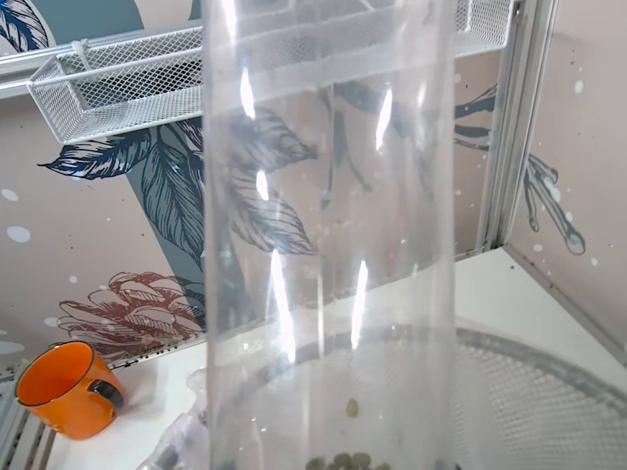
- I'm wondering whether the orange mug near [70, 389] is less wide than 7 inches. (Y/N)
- Y.
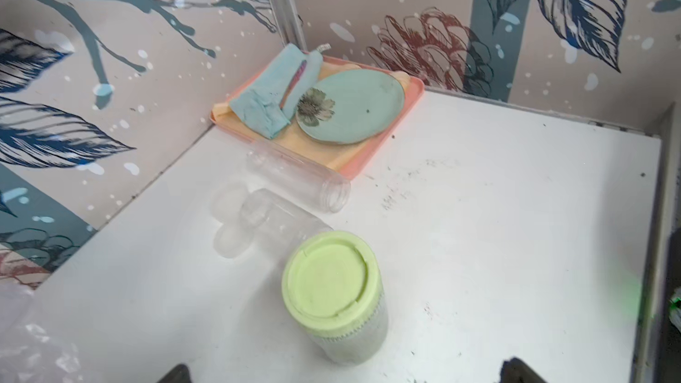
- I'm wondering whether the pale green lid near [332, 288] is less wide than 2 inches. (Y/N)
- N.
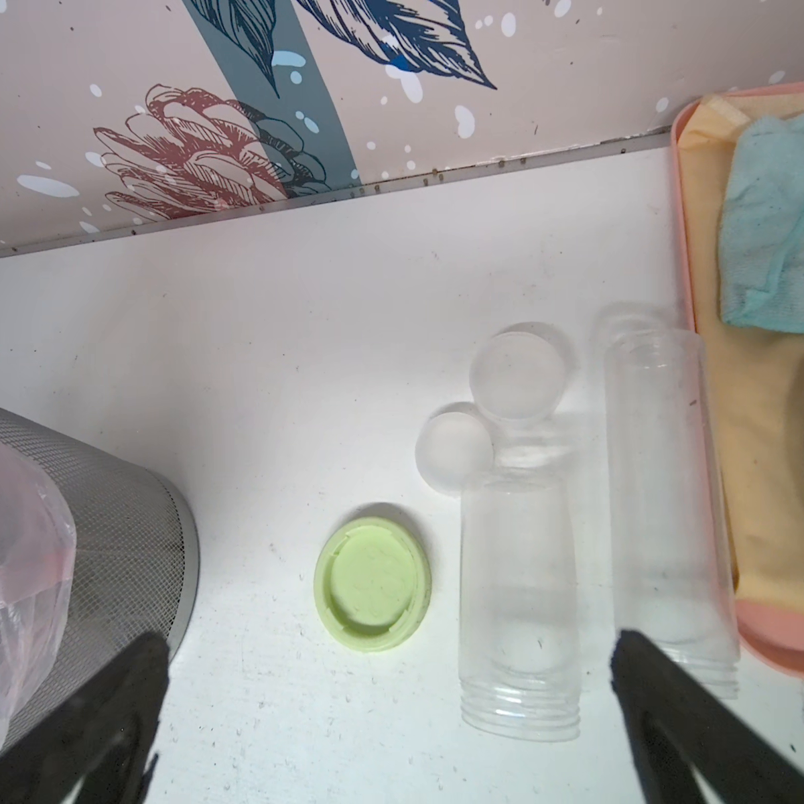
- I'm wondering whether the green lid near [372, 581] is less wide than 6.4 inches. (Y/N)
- Y.
